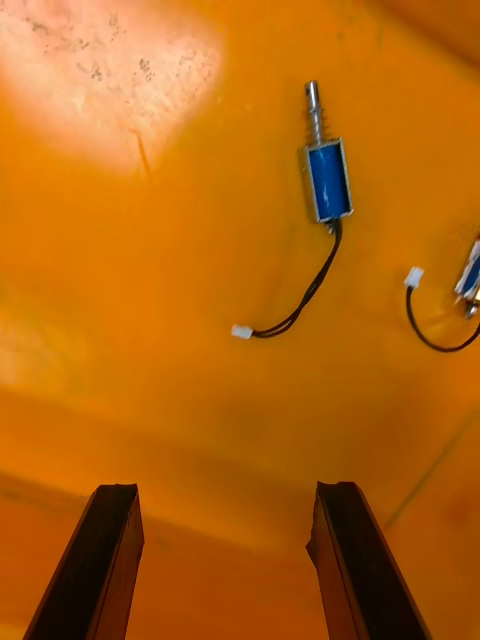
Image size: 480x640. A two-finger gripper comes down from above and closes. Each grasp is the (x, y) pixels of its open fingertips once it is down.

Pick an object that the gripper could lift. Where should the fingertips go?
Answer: [[372, 306], [430, 288]]

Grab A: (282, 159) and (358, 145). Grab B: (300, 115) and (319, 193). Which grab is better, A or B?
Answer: A

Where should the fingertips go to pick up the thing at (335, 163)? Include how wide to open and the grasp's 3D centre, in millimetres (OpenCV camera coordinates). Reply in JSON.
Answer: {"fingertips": [[275, 162], [365, 141]], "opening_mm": 38, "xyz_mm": [37, -65, 160]}

